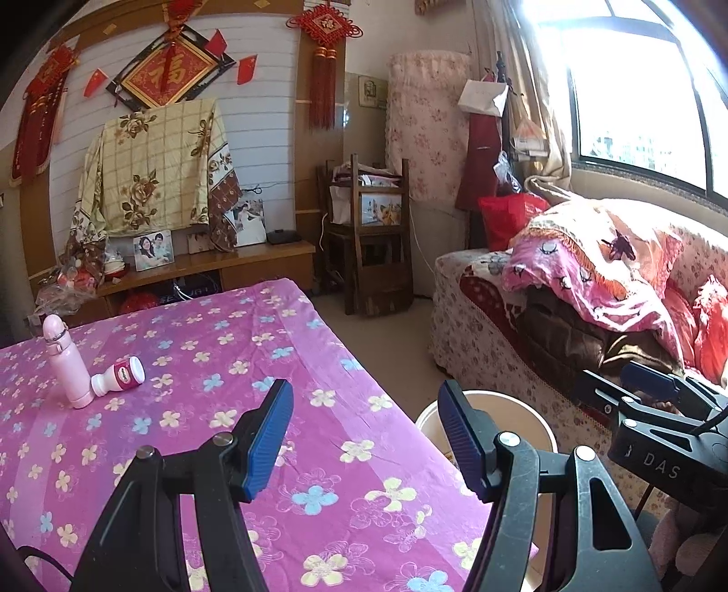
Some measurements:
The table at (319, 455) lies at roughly 28.7 cm from the camera.
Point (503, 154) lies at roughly 107.0 cm from the camera.
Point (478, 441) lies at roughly 7.6 cm from the camera.
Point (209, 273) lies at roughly 133.7 cm from the camera.
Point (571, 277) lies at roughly 55.2 cm from the camera.
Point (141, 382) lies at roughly 35.7 cm from the camera.
